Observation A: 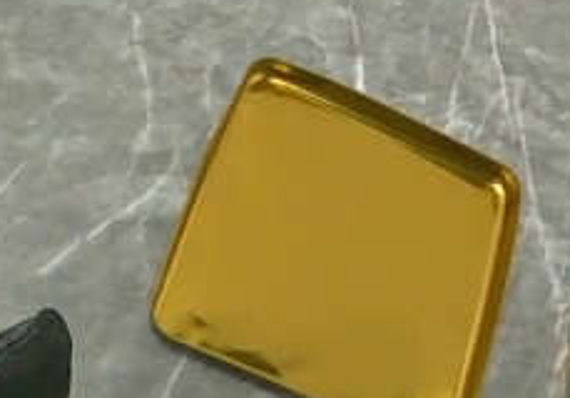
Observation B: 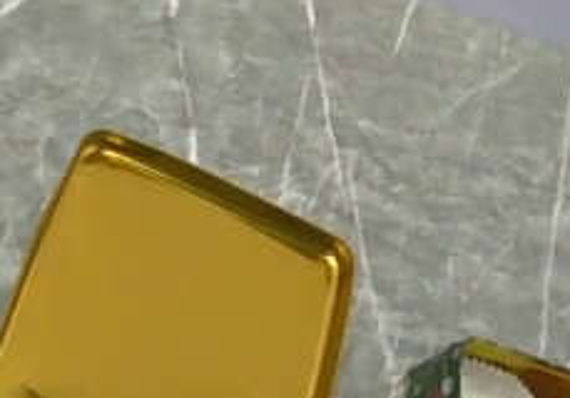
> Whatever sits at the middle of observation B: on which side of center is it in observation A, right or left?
Right.
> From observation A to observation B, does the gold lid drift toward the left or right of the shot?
Left.
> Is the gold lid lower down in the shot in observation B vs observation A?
Yes.
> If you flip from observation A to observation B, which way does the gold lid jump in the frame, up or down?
Down.
